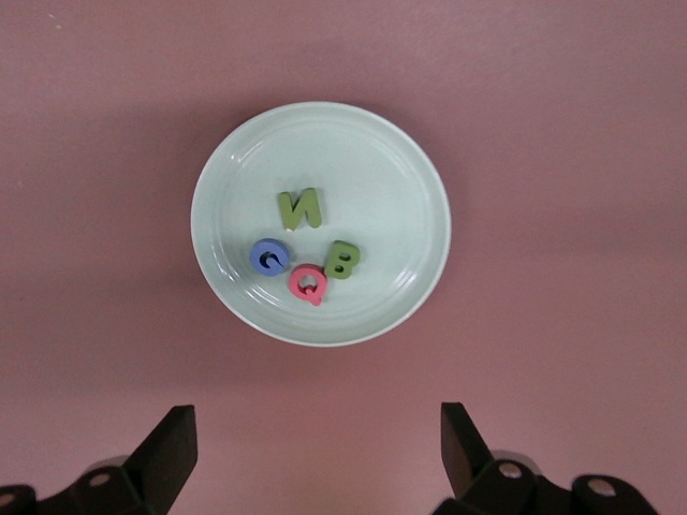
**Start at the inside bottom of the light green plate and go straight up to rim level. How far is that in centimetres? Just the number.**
2.2

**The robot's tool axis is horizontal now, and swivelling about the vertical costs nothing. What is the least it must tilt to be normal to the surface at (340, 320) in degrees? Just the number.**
59

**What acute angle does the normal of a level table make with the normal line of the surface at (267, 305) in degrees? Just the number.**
28

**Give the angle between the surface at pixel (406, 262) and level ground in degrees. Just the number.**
22

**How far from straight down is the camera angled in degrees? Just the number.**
23

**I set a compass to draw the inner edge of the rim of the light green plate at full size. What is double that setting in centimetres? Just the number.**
18.9

